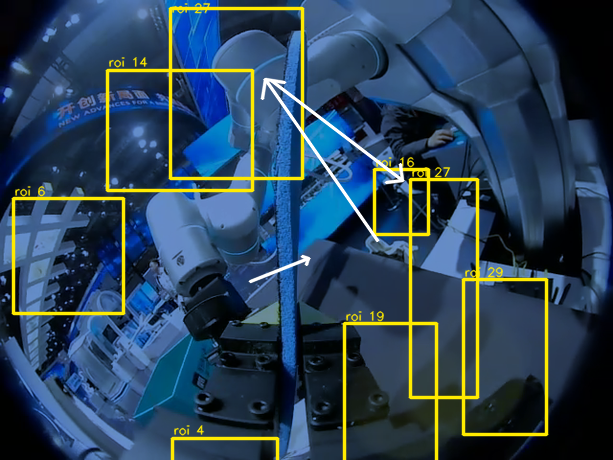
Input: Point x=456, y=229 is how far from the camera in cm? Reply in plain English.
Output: Roughly 60.7 centimetres.
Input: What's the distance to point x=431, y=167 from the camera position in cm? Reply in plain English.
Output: I'd estimate 108.1 centimetres.
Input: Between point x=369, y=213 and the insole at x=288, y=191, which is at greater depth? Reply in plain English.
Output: Point x=369, y=213 is further.
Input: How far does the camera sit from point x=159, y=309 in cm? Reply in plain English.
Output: Its depth is about 422.8 centimetres.
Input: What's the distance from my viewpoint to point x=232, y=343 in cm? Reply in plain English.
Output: Point x=232, y=343 sits about 7.2 centimetres away.
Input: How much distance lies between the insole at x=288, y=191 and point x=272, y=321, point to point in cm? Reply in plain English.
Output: Around 6.1 centimetres, point to point.
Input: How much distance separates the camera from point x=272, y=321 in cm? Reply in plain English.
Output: Estimated at 8.9 centimetres.
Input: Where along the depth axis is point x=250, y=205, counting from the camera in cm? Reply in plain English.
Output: Roughly 41.0 centimetres from the viewpoint.
